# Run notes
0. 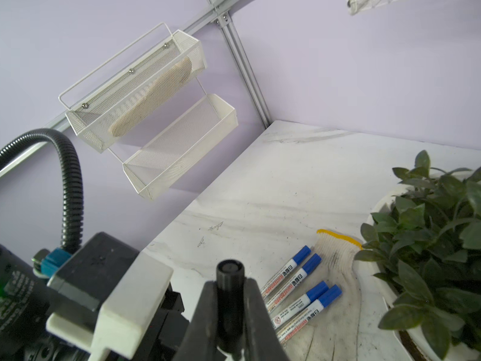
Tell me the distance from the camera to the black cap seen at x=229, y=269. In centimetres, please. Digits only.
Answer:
8.8
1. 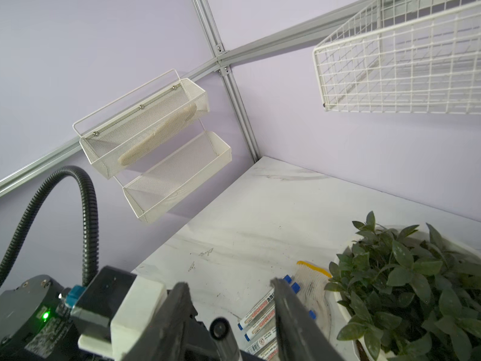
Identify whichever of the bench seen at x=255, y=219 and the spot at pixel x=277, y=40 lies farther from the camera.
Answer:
bench seen at x=255, y=219
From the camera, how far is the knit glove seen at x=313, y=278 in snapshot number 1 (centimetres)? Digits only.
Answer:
42.4
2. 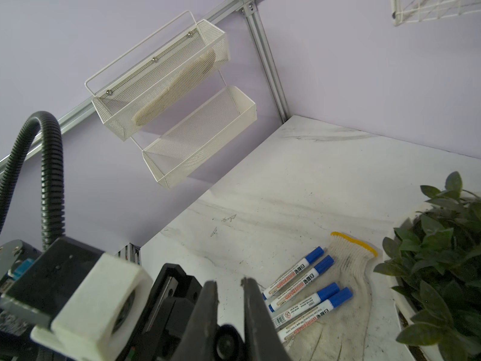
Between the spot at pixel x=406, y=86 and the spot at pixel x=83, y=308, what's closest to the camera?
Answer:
spot at pixel x=83, y=308
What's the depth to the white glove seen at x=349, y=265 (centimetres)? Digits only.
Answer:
35.6
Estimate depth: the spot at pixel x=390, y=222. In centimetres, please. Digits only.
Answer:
38.1
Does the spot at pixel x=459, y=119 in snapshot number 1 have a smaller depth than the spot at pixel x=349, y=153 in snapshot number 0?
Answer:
Yes.
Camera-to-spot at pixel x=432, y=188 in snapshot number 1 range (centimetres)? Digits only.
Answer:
42.7
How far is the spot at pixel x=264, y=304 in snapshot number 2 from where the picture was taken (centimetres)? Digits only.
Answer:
7.9
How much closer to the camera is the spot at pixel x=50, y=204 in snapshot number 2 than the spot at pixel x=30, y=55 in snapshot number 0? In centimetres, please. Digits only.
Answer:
30.7
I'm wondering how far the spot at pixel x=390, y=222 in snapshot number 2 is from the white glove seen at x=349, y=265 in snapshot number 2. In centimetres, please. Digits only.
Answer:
10.9
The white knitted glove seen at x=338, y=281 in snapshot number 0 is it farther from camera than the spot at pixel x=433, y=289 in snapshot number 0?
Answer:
Yes.
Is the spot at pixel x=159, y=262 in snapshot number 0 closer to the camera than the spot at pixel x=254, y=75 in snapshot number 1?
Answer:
Yes.
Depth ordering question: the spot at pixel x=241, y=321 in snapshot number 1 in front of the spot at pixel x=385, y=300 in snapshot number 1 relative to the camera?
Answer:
No.
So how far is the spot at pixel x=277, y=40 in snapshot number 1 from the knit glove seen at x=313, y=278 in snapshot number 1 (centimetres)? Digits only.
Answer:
49.5
